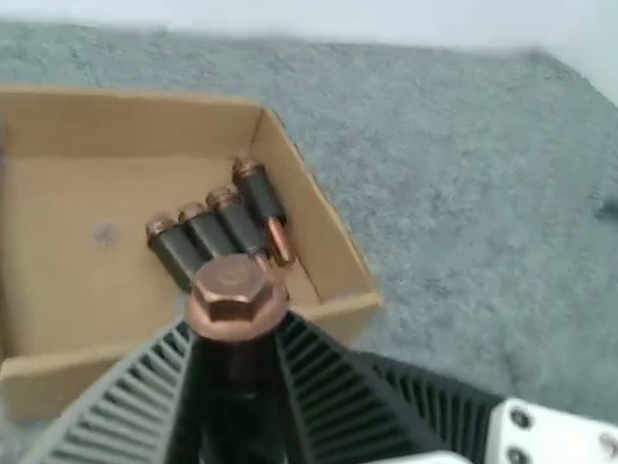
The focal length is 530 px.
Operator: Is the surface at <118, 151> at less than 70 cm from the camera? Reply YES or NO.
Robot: YES
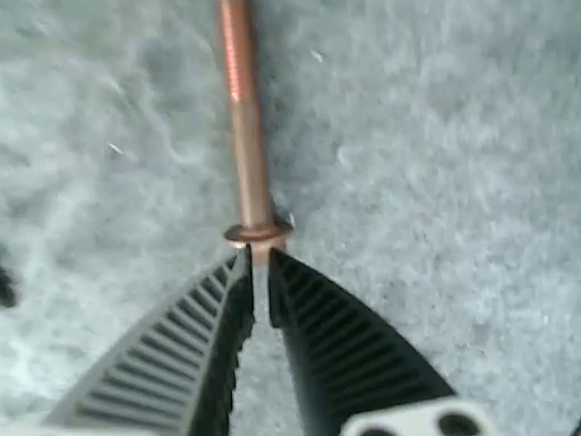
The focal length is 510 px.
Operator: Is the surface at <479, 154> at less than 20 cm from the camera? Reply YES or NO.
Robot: YES
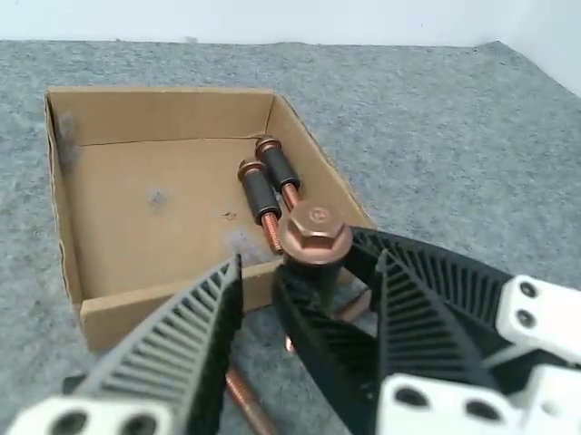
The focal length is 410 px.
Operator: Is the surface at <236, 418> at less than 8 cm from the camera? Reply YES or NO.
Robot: NO
